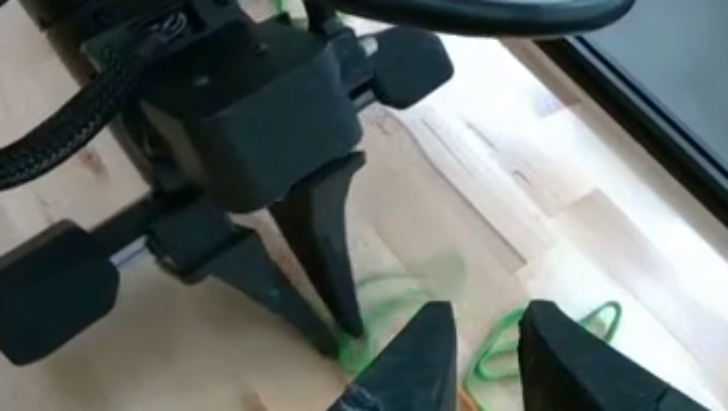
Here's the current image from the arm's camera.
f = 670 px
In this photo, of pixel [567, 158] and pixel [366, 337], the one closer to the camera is pixel [366, 337].
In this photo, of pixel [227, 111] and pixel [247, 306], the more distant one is pixel [247, 306].
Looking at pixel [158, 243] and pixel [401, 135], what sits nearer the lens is pixel [158, 243].
